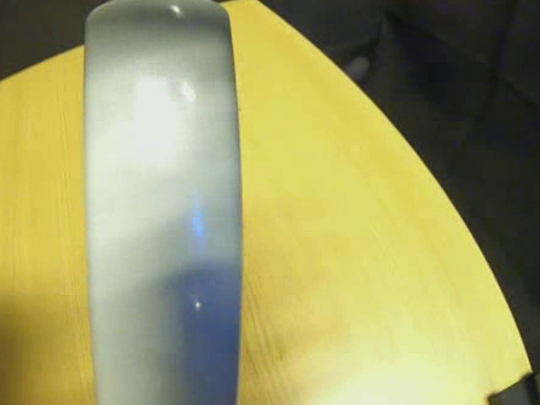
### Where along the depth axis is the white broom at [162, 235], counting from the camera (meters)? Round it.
0.08 meters

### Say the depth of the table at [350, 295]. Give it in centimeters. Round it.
30 centimeters

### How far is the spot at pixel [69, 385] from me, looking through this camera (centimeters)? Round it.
25 centimeters

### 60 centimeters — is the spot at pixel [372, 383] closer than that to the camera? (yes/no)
Yes

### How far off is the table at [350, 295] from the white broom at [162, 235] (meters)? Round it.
0.25 meters

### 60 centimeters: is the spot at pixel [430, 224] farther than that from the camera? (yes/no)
No

